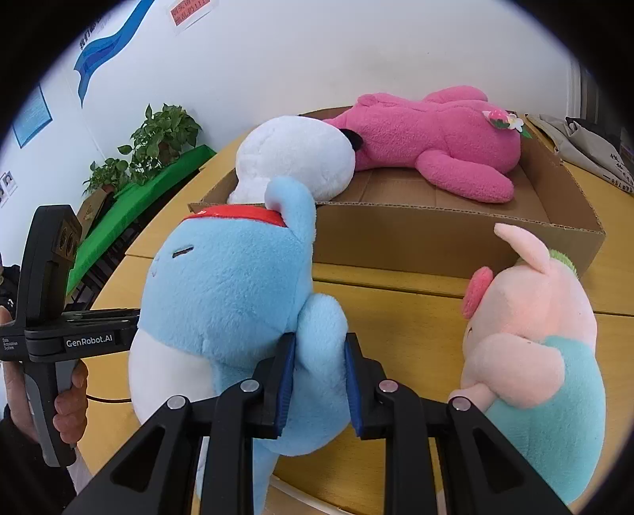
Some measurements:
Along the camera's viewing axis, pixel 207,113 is 91.8 cm out.
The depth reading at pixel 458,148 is 25.5 cm.
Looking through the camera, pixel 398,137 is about 27.9 cm away.
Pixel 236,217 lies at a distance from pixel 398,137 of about 27.1 cm.
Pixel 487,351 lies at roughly 9.6 cm from the camera.
